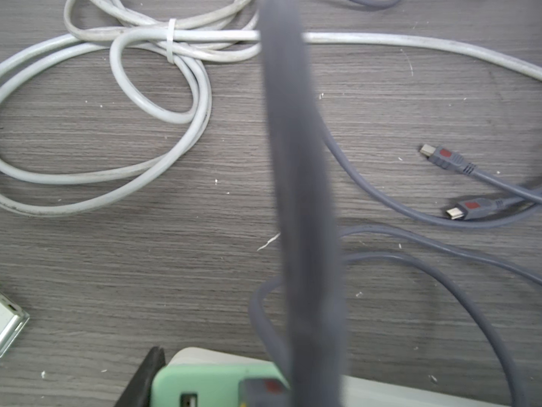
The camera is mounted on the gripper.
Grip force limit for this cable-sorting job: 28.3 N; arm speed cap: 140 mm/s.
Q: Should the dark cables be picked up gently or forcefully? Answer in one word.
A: Gently
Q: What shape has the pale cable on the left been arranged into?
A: It has been wound into loose, rounded loops.
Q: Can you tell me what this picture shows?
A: Pale and dark grey cables lie on a grey wood-grain surface, with a pale green object at the bottom edge and a blurry dark strand crossing close to the camera.
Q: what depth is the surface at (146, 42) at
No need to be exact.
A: 203 mm
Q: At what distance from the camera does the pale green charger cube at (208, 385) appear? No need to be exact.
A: 68 mm
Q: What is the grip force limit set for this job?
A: The grip force limit is 28.3 N.
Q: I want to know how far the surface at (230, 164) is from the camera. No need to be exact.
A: 185 mm
